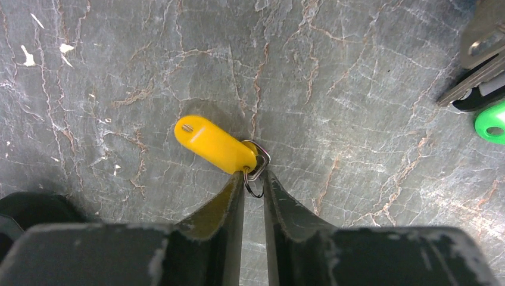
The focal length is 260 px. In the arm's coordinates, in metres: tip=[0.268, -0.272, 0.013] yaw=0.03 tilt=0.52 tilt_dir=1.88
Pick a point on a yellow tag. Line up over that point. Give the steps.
Yellow tag: pixel (214, 143)
Spot straight below the gripper: (253, 175)
Gap right in the image ≈ -0.019 m
Gap up in the image ≈ 0.022 m
Image right, in the arm's axes = (cos(yaw), sin(yaw)) = (cos(0.03), sin(0.03)) = (1.000, 0.030)
Image up, in the arm's axes = (-sin(yaw), cos(yaw)) = (-0.030, 1.000)
Move = gap right * image right + gap up * image up = -0.019 * (1.000, 0.030) + 0.022 * (-0.030, 1.000) = (-0.020, 0.021) m
Target = tip + move = (0.268, -0.272) + (-0.020, 0.021) = (0.248, -0.251) m
Distance to move = sqrt((-0.020)^2 + 0.021^2) = 0.029 m
Already lined up (within 0.02 m)? 0.029 >= 0.02, so no
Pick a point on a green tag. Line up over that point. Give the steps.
Green tag: pixel (491, 122)
Spot straight below the gripper: (253, 175)
Gap right in the image ≈ 0.112 m
Gap up in the image ≈ 0.037 m
Image right, in the arm's axes = (cos(yaw), sin(yaw)) = (cos(0.03), sin(0.03)) = (1.000, 0.030)
Image up, in the arm's axes = (-sin(yaw), cos(yaw)) = (-0.030, 1.000)
Move = gap right * image right + gap up * image up = 0.112 * (1.000, 0.030) + 0.037 * (-0.030, 1.000) = (0.111, 0.040) m
Target = tip + move = (0.268, -0.272) + (0.111, 0.040) = (0.379, -0.232) m
Distance to move = sqrt(0.111^2 + 0.040^2) = 0.118 m
Already lined up (within 0.02 m)? 0.118 >= 0.02, so no
